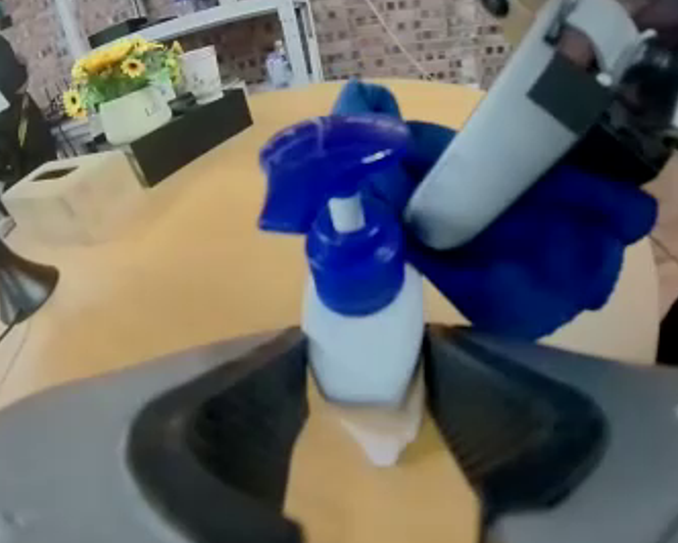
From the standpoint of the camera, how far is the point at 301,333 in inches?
4.13

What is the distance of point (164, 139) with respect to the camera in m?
0.428

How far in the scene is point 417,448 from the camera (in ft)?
0.557

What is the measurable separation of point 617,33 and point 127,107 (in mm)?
601

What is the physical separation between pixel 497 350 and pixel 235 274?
251 millimetres

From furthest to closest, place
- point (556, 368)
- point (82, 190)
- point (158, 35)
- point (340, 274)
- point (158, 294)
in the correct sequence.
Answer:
1. point (158, 35)
2. point (82, 190)
3. point (158, 294)
4. point (340, 274)
5. point (556, 368)

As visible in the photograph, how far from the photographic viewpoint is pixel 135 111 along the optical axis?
419mm

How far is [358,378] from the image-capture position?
0.102 m

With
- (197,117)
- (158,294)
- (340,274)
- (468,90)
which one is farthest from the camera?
(468,90)

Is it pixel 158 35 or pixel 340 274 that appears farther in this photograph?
pixel 158 35

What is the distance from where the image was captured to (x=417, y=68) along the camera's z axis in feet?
4.596

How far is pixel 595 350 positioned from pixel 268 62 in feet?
4.500

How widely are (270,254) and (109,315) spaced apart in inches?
6.75

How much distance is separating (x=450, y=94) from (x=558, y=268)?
56.6cm

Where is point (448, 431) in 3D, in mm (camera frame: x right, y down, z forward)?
(33, 52, 95)

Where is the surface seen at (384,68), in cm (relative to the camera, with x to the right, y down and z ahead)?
(24.9, -109.1, 140.9)

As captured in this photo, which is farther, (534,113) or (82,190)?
(82,190)

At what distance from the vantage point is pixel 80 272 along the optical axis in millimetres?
323

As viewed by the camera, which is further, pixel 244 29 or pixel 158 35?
pixel 244 29

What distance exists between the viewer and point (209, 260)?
0.306 m

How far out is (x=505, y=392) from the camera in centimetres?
6.5

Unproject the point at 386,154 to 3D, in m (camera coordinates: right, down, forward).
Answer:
(0.011, -0.026, 0.064)

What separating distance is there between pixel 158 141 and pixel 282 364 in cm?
48.2
